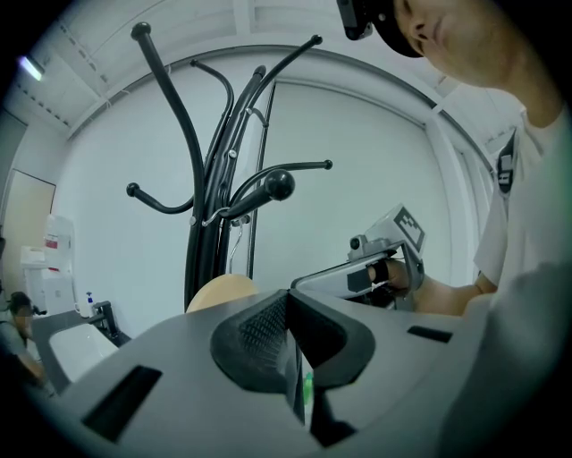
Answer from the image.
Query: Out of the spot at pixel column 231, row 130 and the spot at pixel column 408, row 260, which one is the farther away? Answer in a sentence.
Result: The spot at pixel column 231, row 130 is the more distant one.
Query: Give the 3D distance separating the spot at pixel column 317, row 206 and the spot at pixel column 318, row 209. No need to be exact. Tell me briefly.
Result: roughly 0.02 meters
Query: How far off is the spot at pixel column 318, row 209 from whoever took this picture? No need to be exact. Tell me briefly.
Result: About 0.67 meters from the camera.
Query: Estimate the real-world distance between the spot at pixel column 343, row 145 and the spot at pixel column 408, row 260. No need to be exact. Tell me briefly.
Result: Around 0.85 meters, point to point.
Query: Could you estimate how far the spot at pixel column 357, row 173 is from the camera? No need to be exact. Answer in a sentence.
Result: Its depth is about 0.71 meters.
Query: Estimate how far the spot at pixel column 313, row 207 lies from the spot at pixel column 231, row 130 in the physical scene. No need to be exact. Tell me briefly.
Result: 0.55 meters
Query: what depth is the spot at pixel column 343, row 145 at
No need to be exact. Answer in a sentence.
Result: I'd estimate 0.73 meters.
